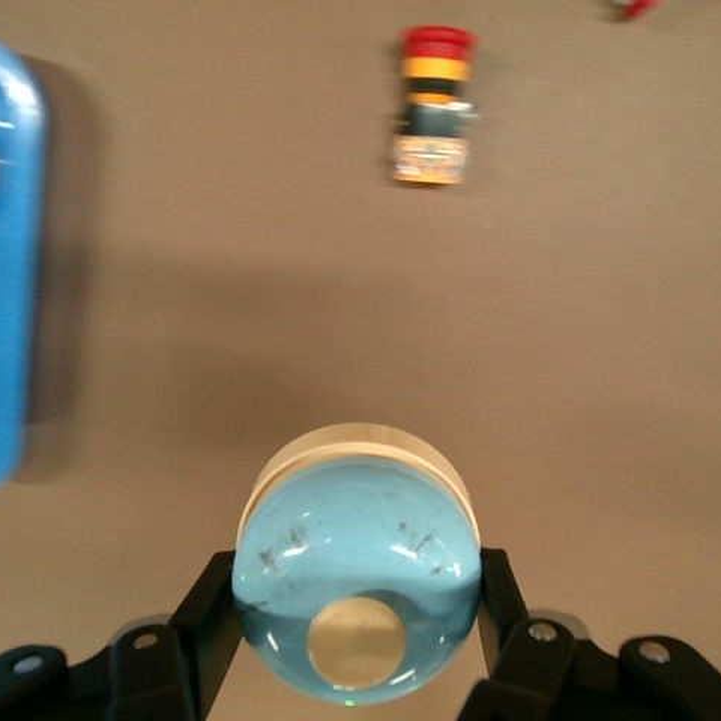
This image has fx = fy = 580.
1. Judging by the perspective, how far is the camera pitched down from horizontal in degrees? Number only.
75
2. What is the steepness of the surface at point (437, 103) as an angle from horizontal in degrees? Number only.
4
